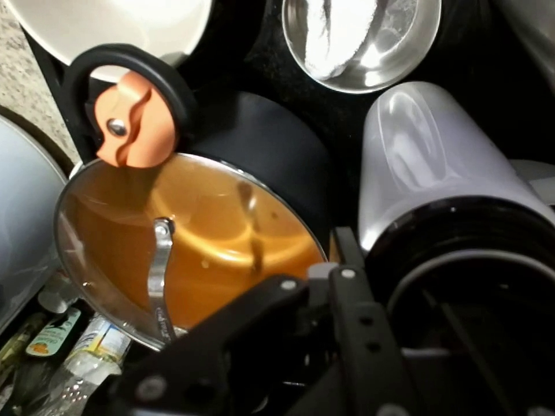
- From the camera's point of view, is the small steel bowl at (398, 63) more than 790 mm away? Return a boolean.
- false
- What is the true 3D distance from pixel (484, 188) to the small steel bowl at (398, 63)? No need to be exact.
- 22 cm
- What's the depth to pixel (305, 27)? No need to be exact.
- 30 cm
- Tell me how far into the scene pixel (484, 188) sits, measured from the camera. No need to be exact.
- 14 cm
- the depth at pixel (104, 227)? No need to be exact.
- 39 cm
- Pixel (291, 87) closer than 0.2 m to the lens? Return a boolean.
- false
